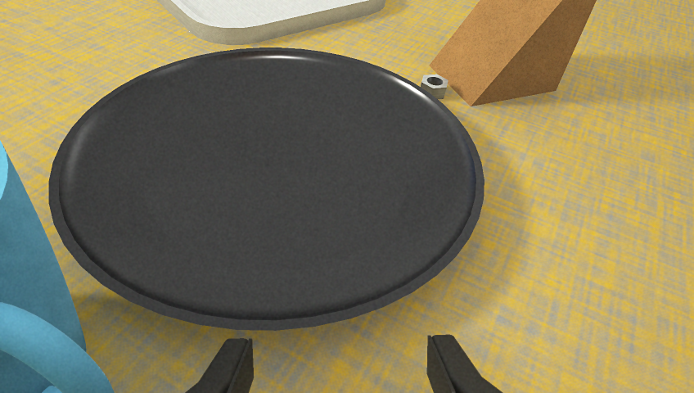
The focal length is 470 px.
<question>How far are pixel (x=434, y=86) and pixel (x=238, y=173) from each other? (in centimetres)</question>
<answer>16</answer>
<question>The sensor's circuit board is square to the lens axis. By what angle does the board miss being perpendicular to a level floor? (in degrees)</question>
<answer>44</answer>
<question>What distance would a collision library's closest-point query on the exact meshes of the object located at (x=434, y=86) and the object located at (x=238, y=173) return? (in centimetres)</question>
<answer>2</answer>
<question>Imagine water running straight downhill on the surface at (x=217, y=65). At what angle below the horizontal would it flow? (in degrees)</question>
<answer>31</answer>
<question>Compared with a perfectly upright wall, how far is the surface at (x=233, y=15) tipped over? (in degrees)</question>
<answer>90</answer>
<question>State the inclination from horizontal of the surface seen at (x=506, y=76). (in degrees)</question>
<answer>90</answer>
